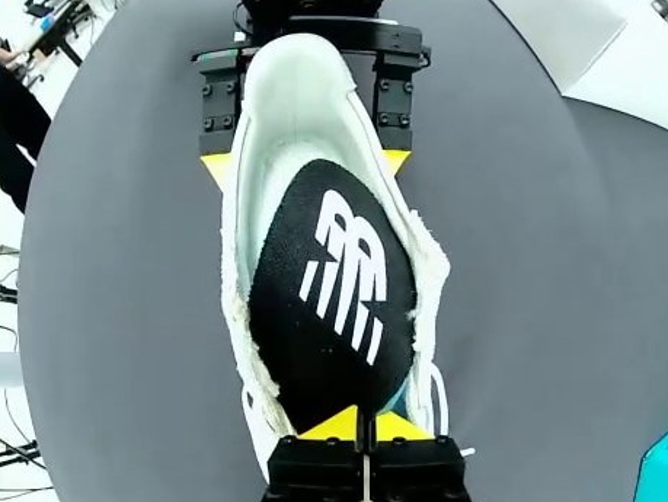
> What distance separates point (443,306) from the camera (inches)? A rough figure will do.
8
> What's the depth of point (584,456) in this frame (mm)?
149
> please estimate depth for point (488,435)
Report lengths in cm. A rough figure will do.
17
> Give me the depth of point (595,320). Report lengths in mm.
179
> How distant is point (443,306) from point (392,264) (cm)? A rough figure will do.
10
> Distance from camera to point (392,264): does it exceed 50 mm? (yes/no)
Yes.
